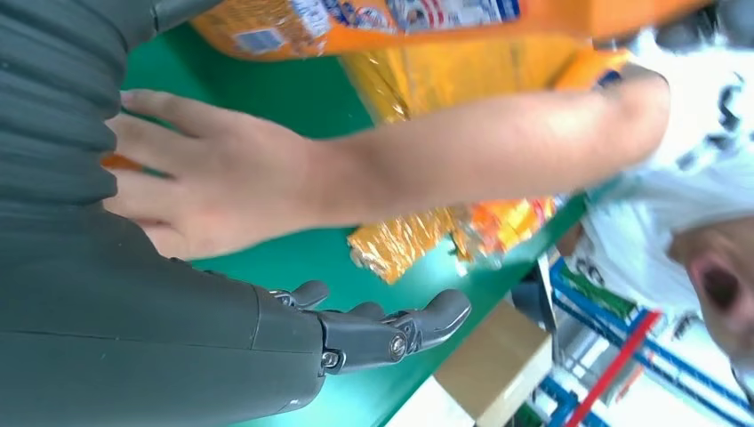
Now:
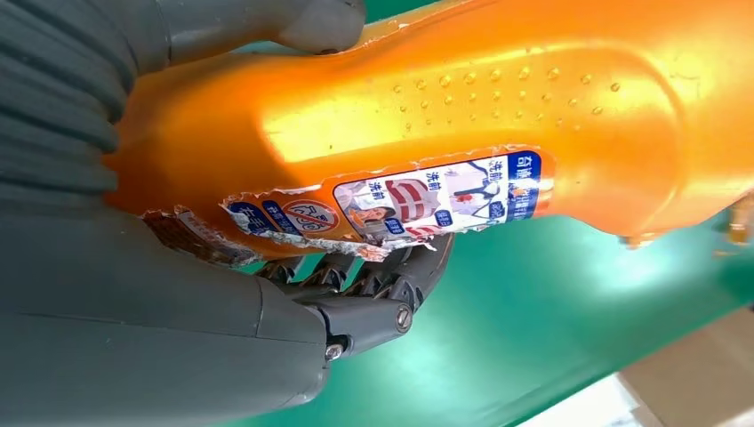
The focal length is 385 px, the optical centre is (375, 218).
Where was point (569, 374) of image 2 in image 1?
[389, 391]
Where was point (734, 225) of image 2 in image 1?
[460, 249]
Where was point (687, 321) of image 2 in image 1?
[466, 322]
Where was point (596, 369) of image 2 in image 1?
[411, 380]
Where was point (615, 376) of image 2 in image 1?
[431, 380]
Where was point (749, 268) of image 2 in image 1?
[489, 273]
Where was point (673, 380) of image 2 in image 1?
[468, 371]
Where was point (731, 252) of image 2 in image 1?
[469, 266]
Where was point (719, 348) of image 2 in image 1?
[492, 336]
